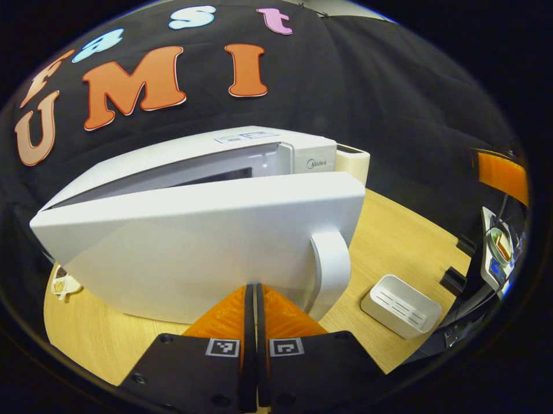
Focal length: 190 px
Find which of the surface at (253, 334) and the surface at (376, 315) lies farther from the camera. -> the surface at (376, 315)
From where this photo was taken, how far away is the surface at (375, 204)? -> 567 millimeters
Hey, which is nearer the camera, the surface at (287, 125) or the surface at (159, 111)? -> the surface at (159, 111)
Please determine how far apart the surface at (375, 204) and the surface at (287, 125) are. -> 503 millimeters
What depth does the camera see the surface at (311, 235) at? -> 127 millimeters
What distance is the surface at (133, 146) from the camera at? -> 450 millimeters
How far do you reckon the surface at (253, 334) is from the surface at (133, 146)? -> 672 millimeters
